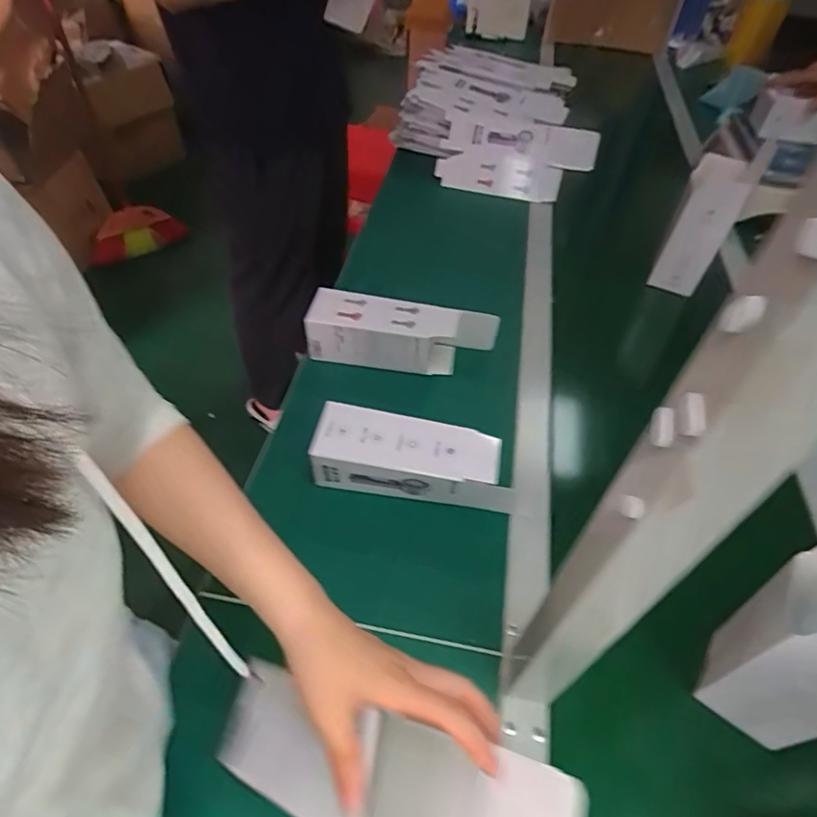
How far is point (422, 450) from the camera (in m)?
0.580
